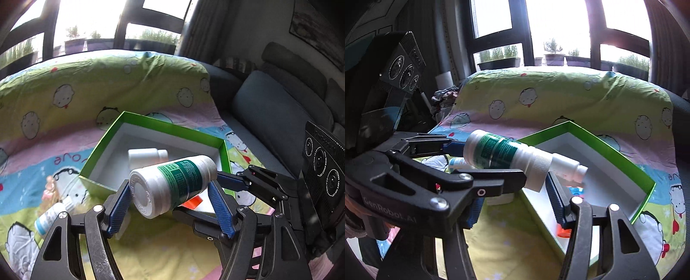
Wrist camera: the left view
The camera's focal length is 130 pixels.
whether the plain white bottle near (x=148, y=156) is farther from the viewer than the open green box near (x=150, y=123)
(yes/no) No.
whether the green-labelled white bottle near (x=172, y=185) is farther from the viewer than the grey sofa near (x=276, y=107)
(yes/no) No.
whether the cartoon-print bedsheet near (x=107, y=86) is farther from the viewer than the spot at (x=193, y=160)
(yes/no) Yes.
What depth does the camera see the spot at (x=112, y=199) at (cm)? 8.5 cm.
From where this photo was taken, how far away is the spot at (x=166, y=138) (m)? 0.353 m.
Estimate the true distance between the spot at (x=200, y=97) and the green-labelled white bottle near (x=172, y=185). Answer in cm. 52.1 cm.
